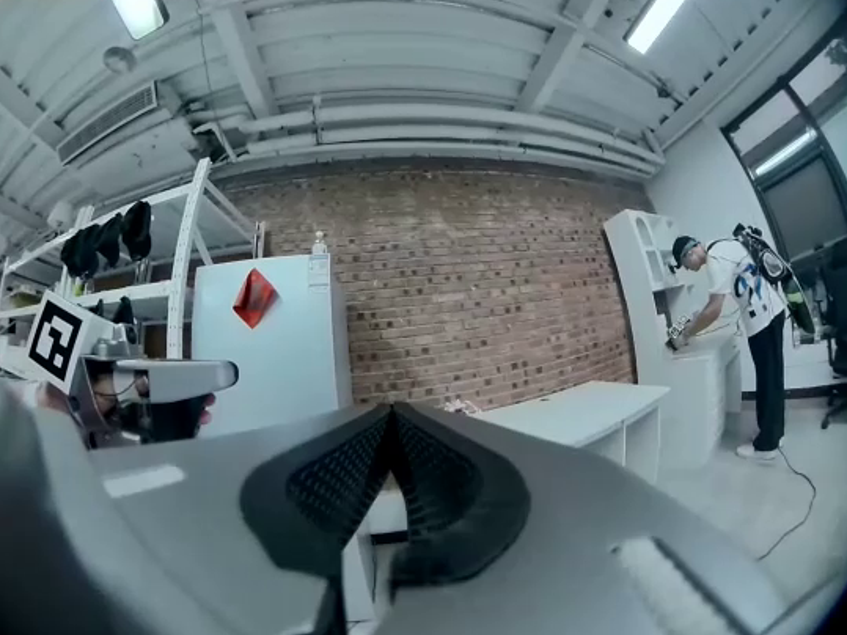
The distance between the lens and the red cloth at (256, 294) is 708mm.
